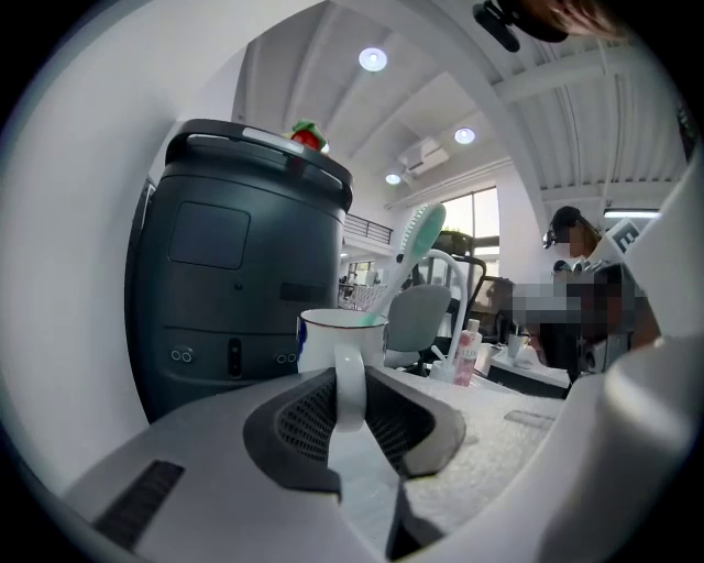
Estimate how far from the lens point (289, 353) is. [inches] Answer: 14.3
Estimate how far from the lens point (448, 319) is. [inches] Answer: 37.2
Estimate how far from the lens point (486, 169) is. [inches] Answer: 133.4
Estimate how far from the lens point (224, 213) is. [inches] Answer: 10.8
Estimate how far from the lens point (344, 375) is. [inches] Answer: 3.7
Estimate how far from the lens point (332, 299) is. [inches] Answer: 17.6
